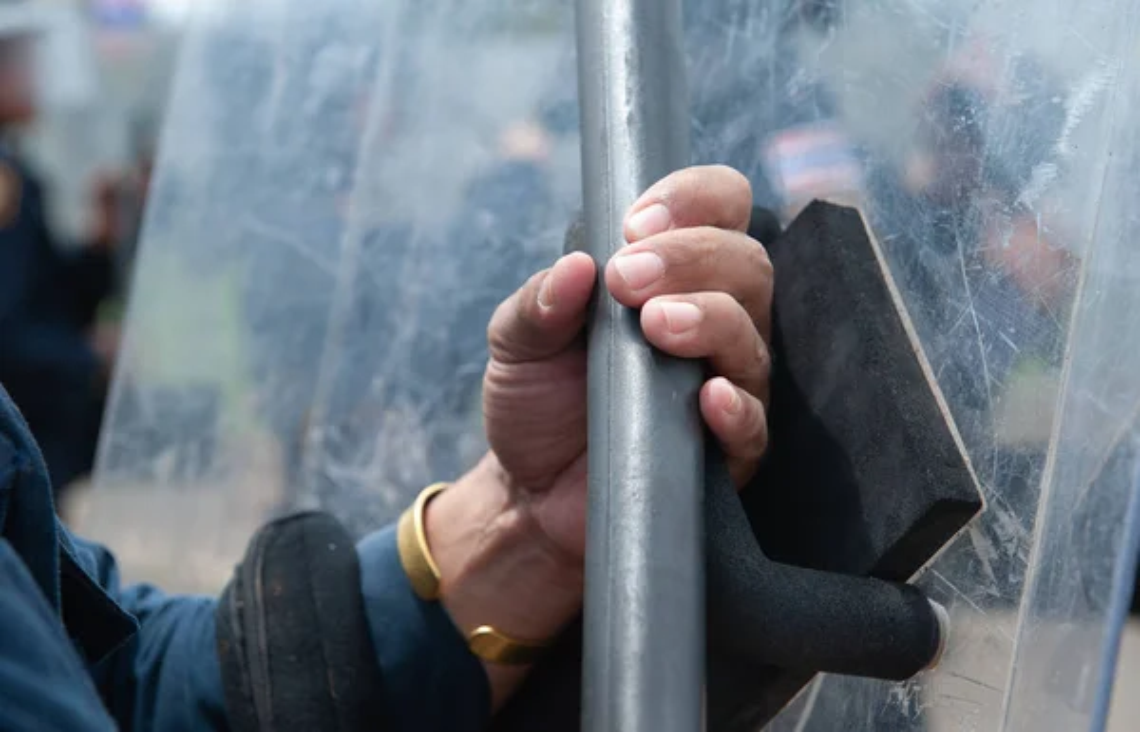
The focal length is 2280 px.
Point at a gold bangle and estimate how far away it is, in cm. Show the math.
Pixel: (430, 586)
Edge pixels: (399, 518), (513, 664)
Apparent span = sqrt((513 - 399)**2 + (664 - 518)**2) = 185 px
True span ~ 6.2 cm
Depth = focal length * true span / apparent span = 2280 * 6.2 / 185 = 76.4 cm
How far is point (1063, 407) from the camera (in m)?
0.553
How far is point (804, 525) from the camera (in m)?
0.620
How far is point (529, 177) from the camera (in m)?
0.776
